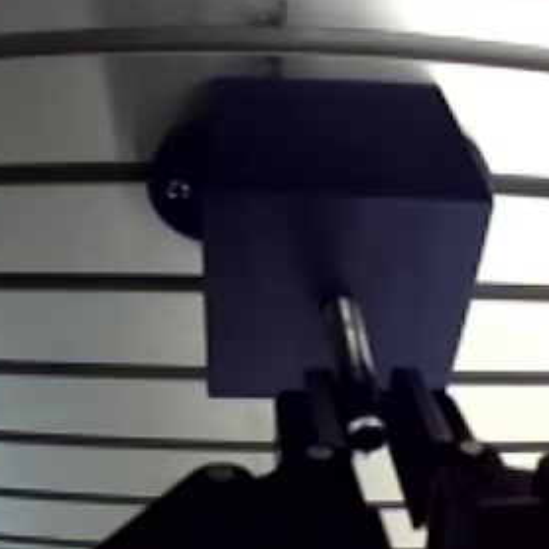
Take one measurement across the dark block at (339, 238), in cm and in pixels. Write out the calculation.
Actual size ≈ 7.2 cm
Edge pixels: (203, 238), (483, 238)
Size in the image = 483 − 203 = 280 px
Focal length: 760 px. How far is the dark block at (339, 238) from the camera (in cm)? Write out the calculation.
Depth = focal length × actual size / size in the image = 760 × 7.2 / 280 = 19.5 cm
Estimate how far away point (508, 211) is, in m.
0.263
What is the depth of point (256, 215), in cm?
18.7
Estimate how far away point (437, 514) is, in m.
0.138
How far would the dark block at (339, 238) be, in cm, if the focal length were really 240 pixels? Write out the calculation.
Depth = focal length × actual size / size in the image = 240 × 7.2 / 280 = 6.2 cm
